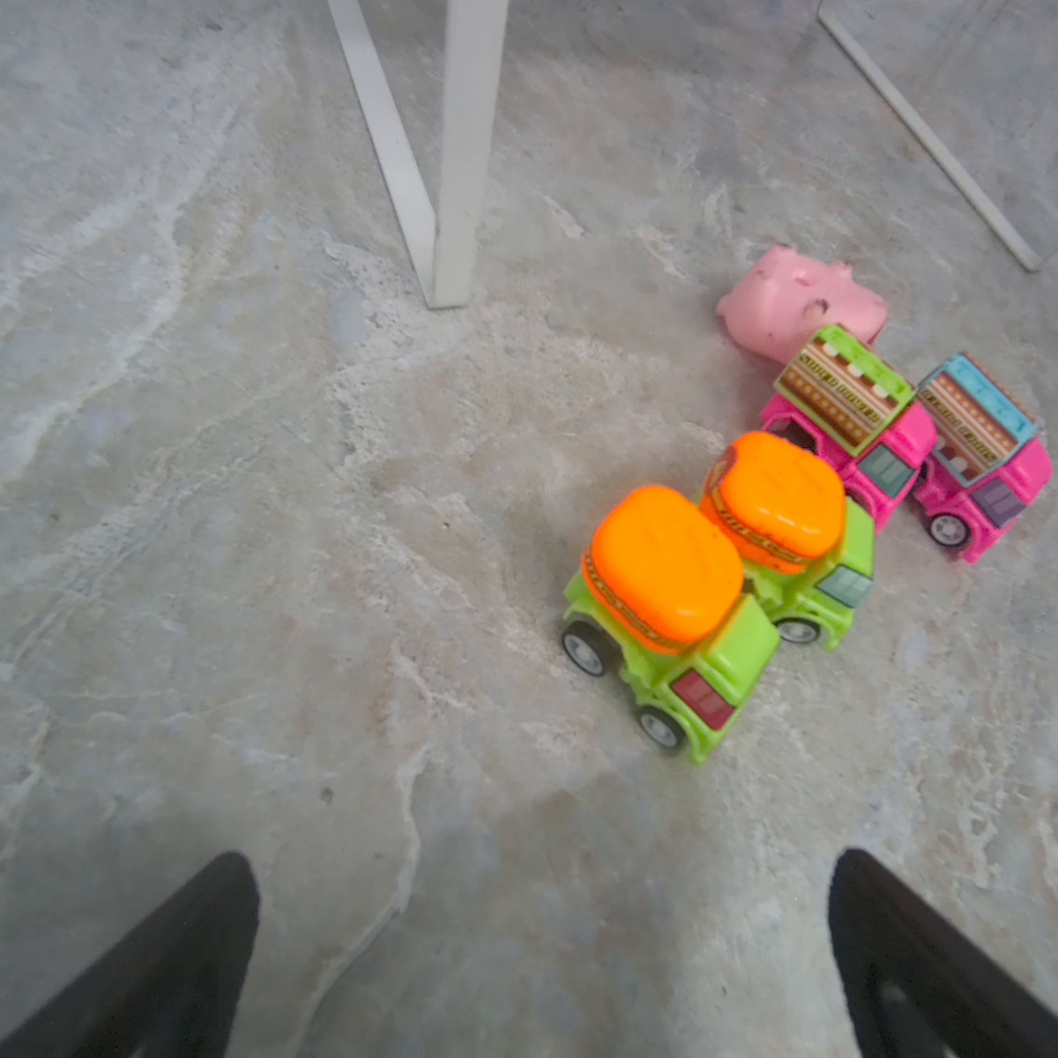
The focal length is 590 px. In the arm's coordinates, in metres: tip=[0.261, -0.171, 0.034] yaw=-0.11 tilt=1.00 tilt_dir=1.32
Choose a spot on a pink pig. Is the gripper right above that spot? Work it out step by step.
Pink pig: pixel (795, 295)
Where the gripper would land: (511, 888)
Offset right in the picture ≈ 0.081 m
Offset up in the picture ≈ 0.147 m
Picture right, in the arm's axes = (cos(yaw), sin(yaw)) = (cos(-0.11), sin(-0.11)) = (0.994, -0.110)
Picture up, in the arm's axes = (-sin(yaw), cos(yaw)) = (0.110, 0.994)
Move = offset right × picture right + offset up × picture up = 0.081 × (0.994, -0.110) + 0.147 × (0.110, 0.994) = (0.097, 0.137) m
New position = tip + move = (0.261, -0.171) + (0.097, 0.137) = (0.358, -0.034) m
Length of the move = √(0.097² + 0.137²) = 0.168 m
Lined up (within 0.02 m)? 0.168 ≥ 0.02, so no
